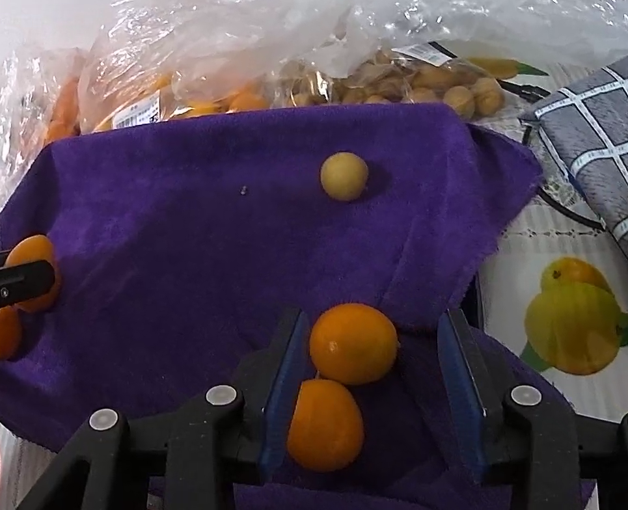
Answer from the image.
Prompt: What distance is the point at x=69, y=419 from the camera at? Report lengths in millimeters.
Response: Roughly 178 mm

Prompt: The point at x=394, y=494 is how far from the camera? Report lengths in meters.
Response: Roughly 0.130 m

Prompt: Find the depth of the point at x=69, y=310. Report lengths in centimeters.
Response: Roughly 21.8 cm

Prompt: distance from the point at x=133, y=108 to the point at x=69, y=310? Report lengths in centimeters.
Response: Roughly 16.4 cm

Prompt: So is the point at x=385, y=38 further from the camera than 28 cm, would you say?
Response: No

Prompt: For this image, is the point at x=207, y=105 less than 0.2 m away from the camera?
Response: No

